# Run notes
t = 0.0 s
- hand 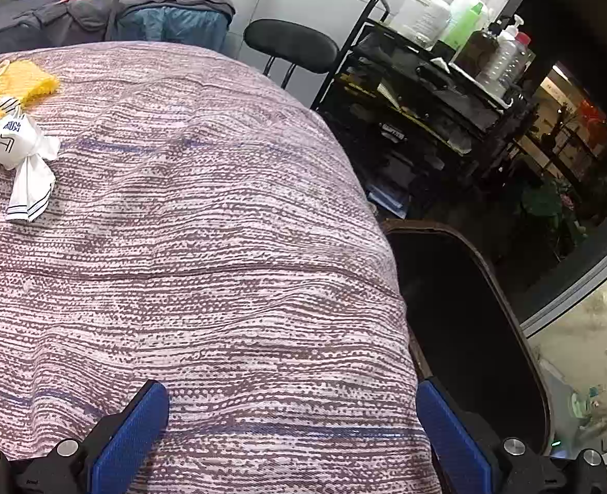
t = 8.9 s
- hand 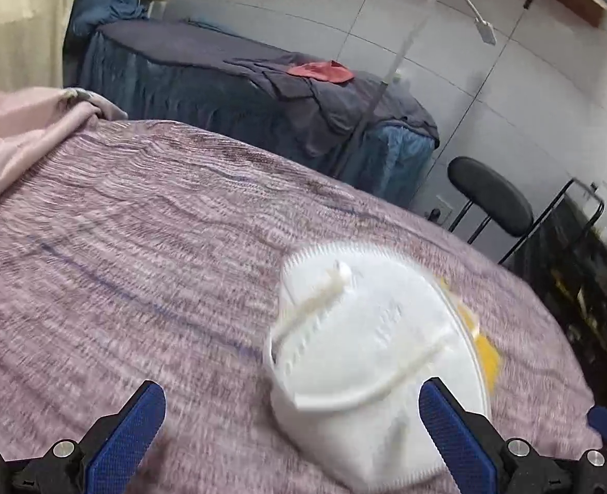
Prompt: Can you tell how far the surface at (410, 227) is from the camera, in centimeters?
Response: Estimated at 29.3 cm.

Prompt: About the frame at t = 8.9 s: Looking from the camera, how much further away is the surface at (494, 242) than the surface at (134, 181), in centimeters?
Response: About 76.9 cm.

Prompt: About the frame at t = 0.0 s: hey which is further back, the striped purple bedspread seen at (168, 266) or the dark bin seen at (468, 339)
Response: I'd go with the dark bin.

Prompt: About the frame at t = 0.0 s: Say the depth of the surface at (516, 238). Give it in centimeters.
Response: About 186.5 cm.

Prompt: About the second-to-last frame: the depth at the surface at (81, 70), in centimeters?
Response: Depth: 20.0 cm.

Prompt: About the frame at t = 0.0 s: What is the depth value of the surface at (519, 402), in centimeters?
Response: Somewhere near 29.0 cm.

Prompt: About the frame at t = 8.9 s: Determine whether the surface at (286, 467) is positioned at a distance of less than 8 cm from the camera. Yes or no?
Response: no

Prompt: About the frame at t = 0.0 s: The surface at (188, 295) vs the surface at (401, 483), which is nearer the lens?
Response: The surface at (401, 483) is closest.

